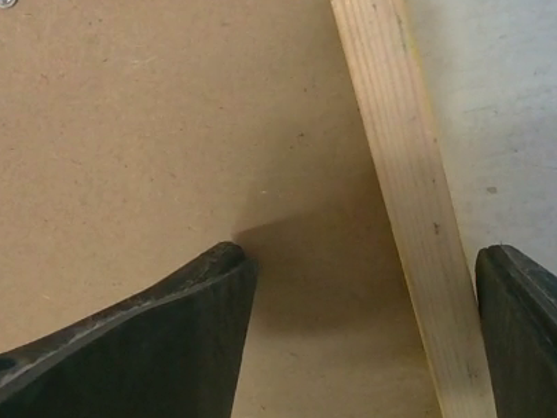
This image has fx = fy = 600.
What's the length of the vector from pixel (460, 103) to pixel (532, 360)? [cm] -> 7.2
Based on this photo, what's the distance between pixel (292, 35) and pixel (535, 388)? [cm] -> 9.5
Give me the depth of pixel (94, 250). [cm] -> 16.8
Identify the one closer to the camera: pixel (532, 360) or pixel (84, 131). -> pixel (532, 360)
